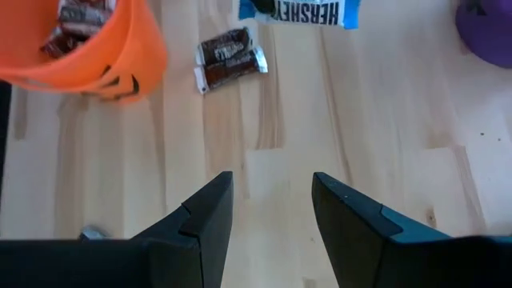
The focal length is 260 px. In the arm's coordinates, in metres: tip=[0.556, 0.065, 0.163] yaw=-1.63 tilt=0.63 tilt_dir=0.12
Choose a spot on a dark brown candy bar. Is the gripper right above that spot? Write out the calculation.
Dark brown candy bar: at (214, 75)
Going straight down, the gripper lands at: (285, 200)
Error right in the picture: about -0.075 m
Error up in the picture: about 0.133 m
Picture right, in the arm's axes = (cos(yaw), sin(yaw)) = (cos(-1.63), sin(-1.63)) = (-0.059, -0.998)
Picture up, in the arm's axes = (-sin(yaw), cos(yaw)) = (0.998, -0.059)
Move = error right * picture right + error up * picture up = -0.075 * (-0.059, -0.998) + 0.133 * (0.998, -0.059) = (0.137, 0.067) m
New position = tip + move = (0.556, 0.065) + (0.137, 0.067) = (0.693, 0.132) m
Length of the move = sqrt(0.137^2 + 0.067^2) = 0.153 m
Lined up (within 0.02 m)? 0.153 >= 0.02, so no
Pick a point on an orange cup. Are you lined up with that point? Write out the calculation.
Orange cup: at (113, 69)
Going straight down, the gripper lands at: (285, 200)
Error right in the picture: about -0.138 m
Error up in the picture: about 0.102 m
Picture right, in the arm's axes = (cos(yaw), sin(yaw)) = (cos(-1.63), sin(-1.63)) = (-0.059, -0.998)
Picture up, in the arm's axes = (-sin(yaw), cos(yaw)) = (0.998, -0.059)
Move = error right * picture right + error up * picture up = -0.138 * (-0.059, -0.998) + 0.102 * (0.998, -0.059) = (0.110, 0.132) m
New position = tip + move = (0.556, 0.065) + (0.110, 0.132) = (0.666, 0.197) m
Length of the move = sqrt(0.110^2 + 0.132^2) = 0.172 m
Lined up (within 0.02 m)? 0.172 >= 0.02, so no
